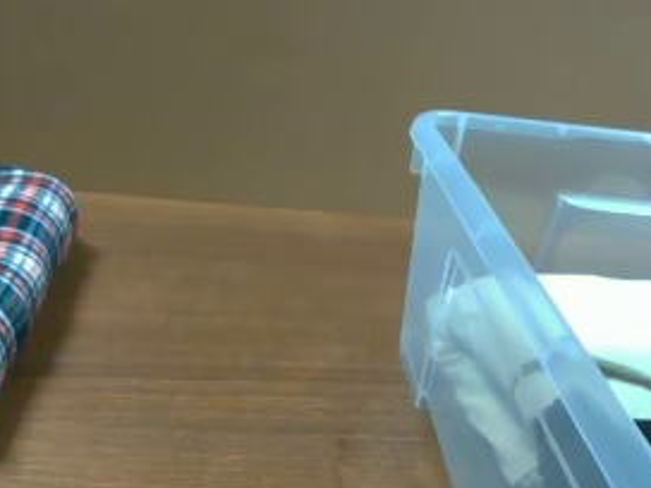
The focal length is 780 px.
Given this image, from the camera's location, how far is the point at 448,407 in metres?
0.363

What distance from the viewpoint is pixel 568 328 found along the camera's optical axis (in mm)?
236

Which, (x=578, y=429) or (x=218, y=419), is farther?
(x=218, y=419)

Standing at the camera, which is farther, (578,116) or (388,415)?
(578,116)

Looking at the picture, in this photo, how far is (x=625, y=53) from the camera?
596 millimetres

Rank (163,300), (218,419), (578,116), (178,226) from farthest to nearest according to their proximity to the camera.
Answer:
(578,116) > (178,226) > (163,300) > (218,419)

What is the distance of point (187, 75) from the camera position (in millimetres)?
567

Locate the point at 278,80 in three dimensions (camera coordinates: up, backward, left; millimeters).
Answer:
(119, -575, 36)

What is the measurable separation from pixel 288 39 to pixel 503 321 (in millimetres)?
351

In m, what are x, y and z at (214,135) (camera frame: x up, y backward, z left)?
(0.082, -0.588, 0.085)

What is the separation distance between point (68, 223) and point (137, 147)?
0.448 feet

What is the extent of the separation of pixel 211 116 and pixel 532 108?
240mm

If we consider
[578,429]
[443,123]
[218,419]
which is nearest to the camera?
[578,429]

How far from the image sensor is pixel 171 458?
0.345 metres

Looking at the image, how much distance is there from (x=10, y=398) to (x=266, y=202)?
296 mm

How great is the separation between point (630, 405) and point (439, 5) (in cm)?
34.1

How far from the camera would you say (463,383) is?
1.115ft

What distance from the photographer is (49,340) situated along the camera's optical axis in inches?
16.25

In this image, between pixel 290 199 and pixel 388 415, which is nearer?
pixel 388 415

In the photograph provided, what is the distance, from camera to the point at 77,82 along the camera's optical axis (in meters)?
0.559

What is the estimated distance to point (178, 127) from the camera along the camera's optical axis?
583 millimetres

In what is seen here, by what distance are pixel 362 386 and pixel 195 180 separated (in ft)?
0.833

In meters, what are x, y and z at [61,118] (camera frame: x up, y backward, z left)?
(0.094, -0.570, 0.198)
